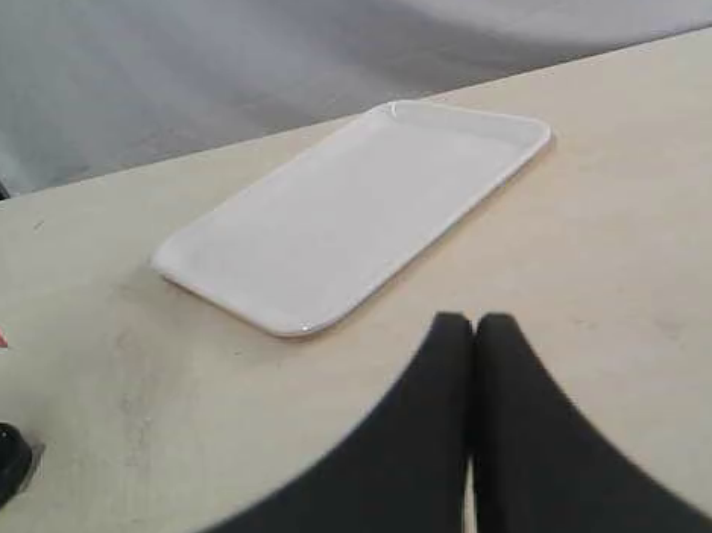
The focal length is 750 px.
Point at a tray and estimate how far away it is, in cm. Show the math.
Position in the image: (352, 213)
Edges: (214, 304), (507, 114)
Apparent span = sqrt((507 - 214)^2 + (304 - 114)^2) = 349 px
Real span ≈ 26.0 cm
Distance = focal length * real span / apparent span = 750 * 26.0 / 349 = 55.9 cm
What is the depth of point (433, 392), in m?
0.09
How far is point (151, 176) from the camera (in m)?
0.67
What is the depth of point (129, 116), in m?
1.15
